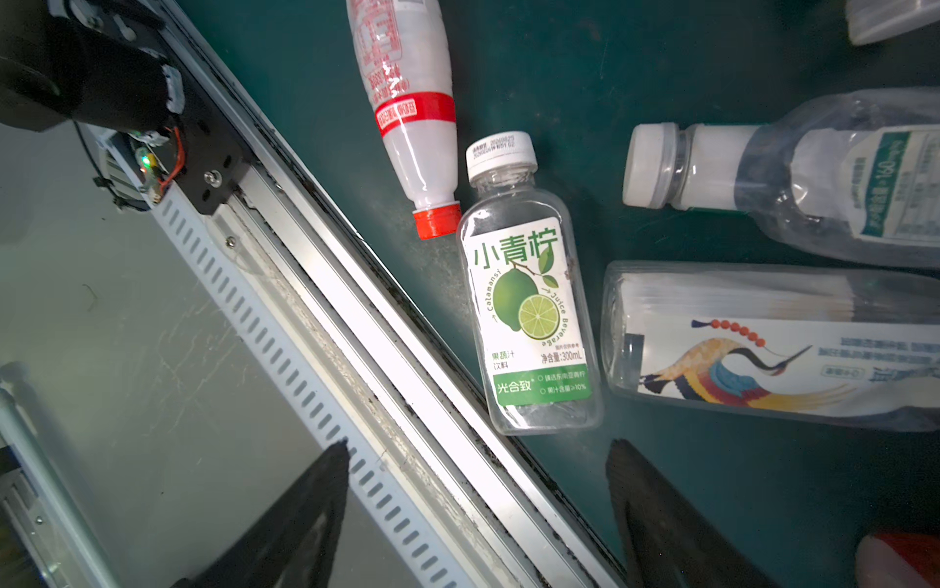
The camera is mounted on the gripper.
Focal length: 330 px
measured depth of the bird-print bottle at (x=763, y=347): 0.133 m.
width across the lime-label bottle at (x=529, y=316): 0.060 m.
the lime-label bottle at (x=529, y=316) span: 0.156 m.
